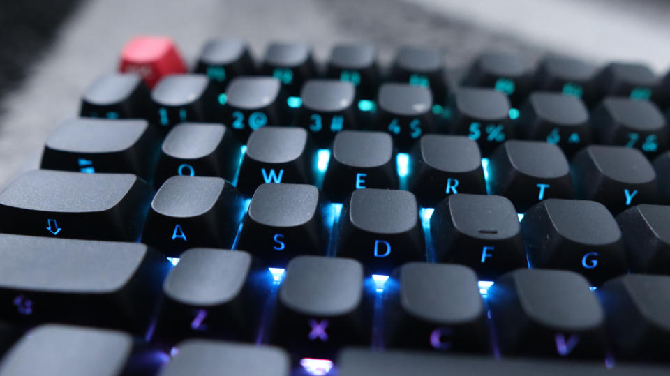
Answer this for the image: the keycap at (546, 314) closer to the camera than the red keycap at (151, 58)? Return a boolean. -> True
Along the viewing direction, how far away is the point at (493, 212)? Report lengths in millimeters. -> ~126 mm.
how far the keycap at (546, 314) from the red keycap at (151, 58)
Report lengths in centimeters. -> ~11.0 cm.
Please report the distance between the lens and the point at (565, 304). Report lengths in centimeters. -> ~11.2 cm.
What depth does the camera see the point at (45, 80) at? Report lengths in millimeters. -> ~194 mm.
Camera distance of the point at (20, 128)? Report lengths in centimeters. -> ~18.0 cm.
